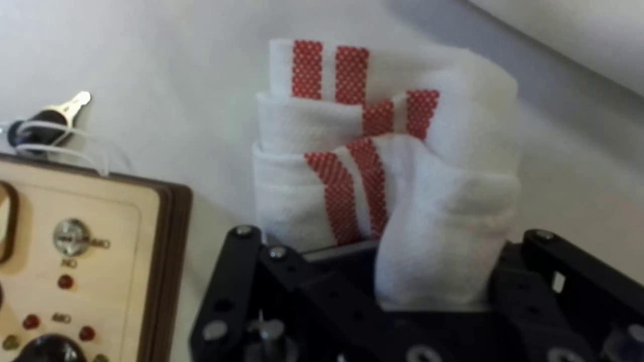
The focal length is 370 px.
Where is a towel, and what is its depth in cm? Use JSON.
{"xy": [453, 146], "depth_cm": 11.1}
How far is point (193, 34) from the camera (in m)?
0.17
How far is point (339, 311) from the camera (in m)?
0.09
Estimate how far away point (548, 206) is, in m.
0.16
